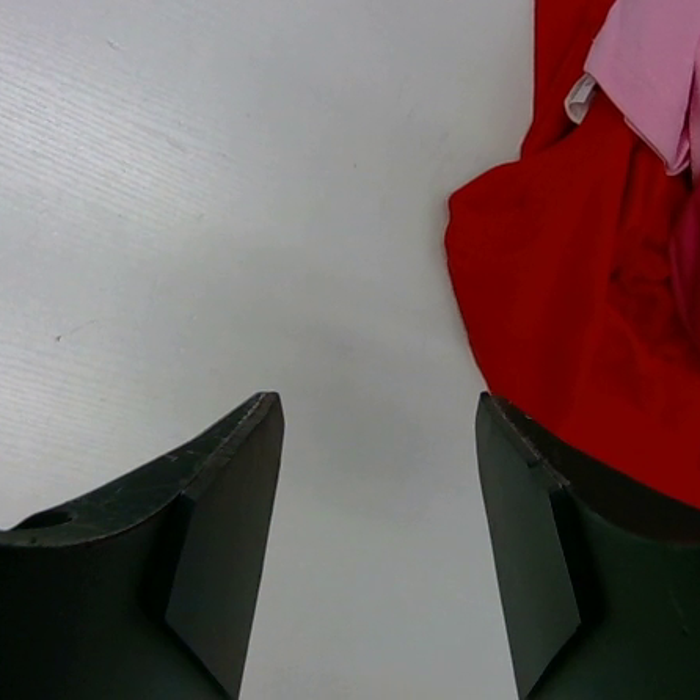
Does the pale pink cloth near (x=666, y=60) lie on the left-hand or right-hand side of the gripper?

right

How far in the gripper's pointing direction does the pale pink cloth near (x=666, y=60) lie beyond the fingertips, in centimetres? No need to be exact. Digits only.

20

